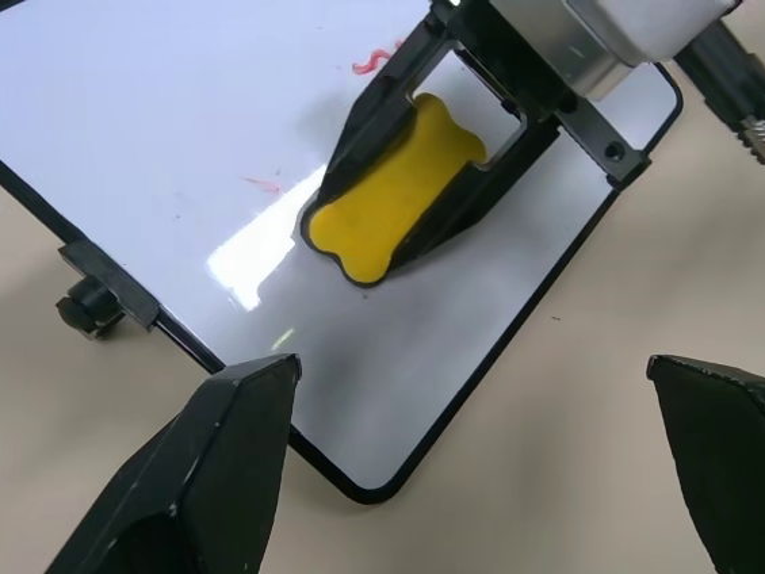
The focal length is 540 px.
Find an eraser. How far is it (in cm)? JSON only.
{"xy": [385, 190], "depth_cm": 17.4}
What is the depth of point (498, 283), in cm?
20.4
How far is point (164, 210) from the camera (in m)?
0.167
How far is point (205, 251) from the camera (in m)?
0.169
